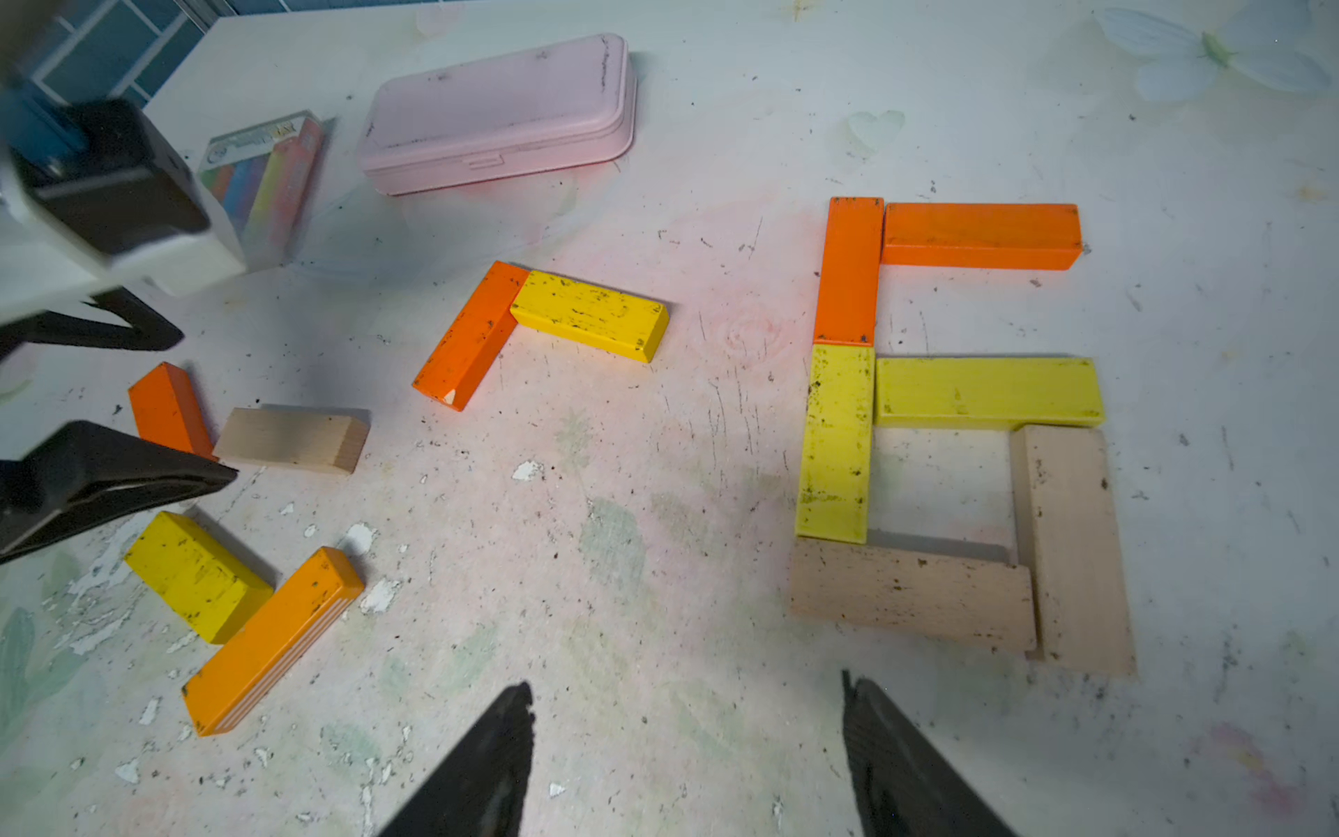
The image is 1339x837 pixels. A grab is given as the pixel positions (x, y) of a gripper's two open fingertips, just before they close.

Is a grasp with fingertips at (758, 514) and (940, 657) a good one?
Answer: No

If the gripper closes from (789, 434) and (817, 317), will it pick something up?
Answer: No

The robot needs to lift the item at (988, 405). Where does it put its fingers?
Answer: [[920, 468], [927, 337]]

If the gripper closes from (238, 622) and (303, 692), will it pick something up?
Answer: No

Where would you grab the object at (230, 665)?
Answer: [[315, 543], [356, 631]]

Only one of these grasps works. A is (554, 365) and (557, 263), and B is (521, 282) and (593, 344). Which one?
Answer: A

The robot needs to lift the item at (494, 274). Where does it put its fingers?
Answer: [[547, 352], [586, 278]]

